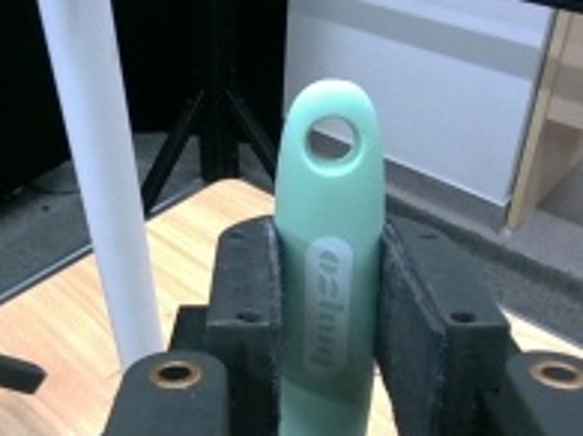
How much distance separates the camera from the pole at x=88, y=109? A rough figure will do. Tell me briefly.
The pole at x=88, y=109 has a depth from the camera of 7 inches.
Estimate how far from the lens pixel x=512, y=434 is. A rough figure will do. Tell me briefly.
The camera is separated from pixel x=512, y=434 by 3 inches.
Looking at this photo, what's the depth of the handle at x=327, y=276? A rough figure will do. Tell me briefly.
Along the camera's viewing axis, the handle at x=327, y=276 is 4 inches out.
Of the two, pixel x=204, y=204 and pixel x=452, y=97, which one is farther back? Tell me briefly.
Of pixel x=204, y=204 and pixel x=452, y=97, the one farther from the camera is pixel x=452, y=97.
